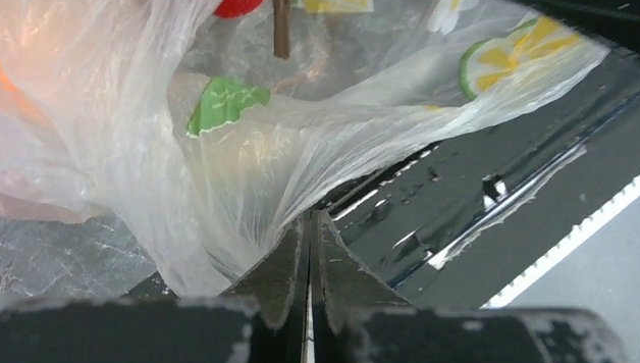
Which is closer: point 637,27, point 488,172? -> Point 637,27.
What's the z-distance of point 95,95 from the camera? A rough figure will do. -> 18cm.
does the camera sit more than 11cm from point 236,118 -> Yes.
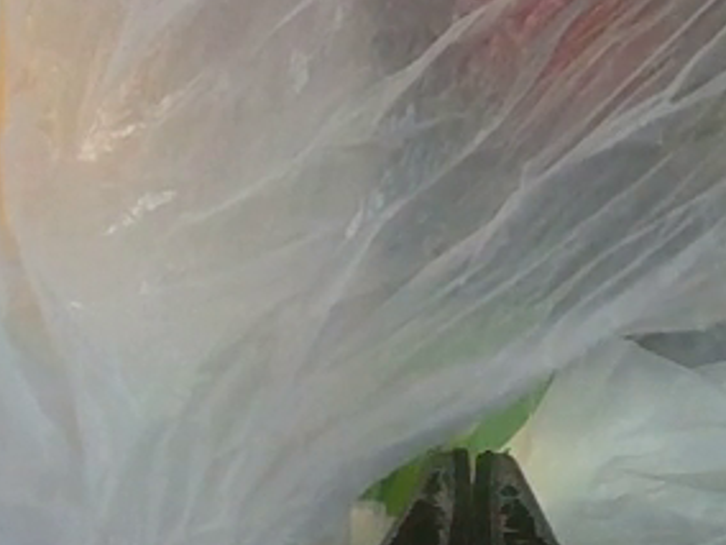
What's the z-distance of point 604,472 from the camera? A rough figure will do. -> 20cm.
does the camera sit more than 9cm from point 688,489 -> Yes.
